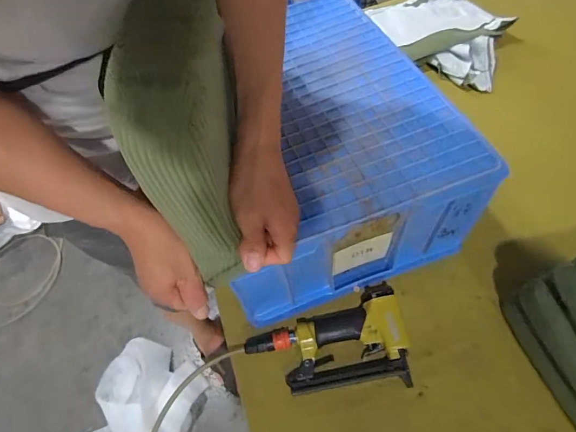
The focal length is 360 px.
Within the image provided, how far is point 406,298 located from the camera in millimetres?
623

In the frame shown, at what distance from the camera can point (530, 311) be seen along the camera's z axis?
534mm

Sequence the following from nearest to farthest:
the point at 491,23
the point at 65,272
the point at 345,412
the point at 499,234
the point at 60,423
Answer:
the point at 345,412, the point at 499,234, the point at 491,23, the point at 60,423, the point at 65,272

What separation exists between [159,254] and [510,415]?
53.1 cm

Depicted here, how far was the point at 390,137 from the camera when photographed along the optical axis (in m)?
0.52

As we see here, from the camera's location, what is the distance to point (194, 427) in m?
0.99

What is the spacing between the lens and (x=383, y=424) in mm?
551

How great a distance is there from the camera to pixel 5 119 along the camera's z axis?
299 mm

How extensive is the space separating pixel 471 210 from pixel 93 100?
1.757 feet

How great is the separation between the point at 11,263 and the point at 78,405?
0.66 meters

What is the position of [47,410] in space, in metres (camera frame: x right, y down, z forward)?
(-0.703, 0.565, 1.033)

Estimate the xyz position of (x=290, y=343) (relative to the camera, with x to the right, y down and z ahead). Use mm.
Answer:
(4, 205, 589)

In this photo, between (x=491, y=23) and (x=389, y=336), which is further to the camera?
(x=491, y=23)

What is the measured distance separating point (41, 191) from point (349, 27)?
58.4cm

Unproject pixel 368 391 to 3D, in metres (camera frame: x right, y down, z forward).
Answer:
(0.124, 0.270, 0.573)

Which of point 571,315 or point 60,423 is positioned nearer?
point 571,315

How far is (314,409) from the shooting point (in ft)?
1.85

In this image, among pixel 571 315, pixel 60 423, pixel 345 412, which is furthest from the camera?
pixel 60 423

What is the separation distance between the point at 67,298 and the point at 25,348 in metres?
0.19

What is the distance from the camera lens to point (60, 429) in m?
1.00

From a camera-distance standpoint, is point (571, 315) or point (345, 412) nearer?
point (571, 315)

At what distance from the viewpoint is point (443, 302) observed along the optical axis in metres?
0.61

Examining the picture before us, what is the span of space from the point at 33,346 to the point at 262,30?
4.227 ft
